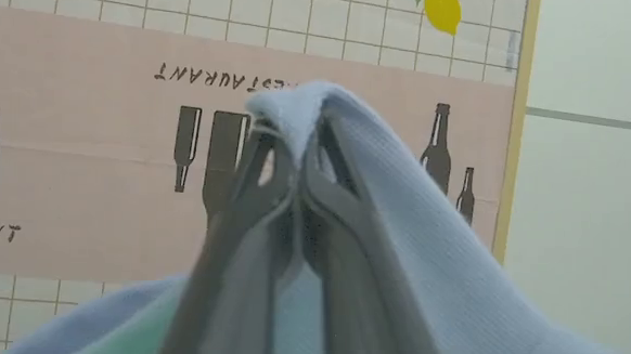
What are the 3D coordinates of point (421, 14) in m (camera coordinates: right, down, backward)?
(0.137, -0.209, -0.663)

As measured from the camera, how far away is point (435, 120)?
2.295 ft

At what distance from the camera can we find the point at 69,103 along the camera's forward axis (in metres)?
0.597

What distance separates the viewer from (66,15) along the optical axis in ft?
1.884

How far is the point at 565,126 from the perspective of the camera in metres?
0.835

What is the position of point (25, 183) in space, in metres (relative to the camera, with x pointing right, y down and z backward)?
(-0.341, 0.009, -0.608)

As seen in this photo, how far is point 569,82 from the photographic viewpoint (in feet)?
2.613

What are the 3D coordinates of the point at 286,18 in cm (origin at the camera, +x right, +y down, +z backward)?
(-3.5, -19.7, -63.6)

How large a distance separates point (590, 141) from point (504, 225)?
281 mm

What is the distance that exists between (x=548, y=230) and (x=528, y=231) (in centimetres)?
4.8

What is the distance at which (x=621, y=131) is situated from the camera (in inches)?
36.06

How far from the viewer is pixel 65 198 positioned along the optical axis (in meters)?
0.619

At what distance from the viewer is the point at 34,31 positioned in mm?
570

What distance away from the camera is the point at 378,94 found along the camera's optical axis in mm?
675
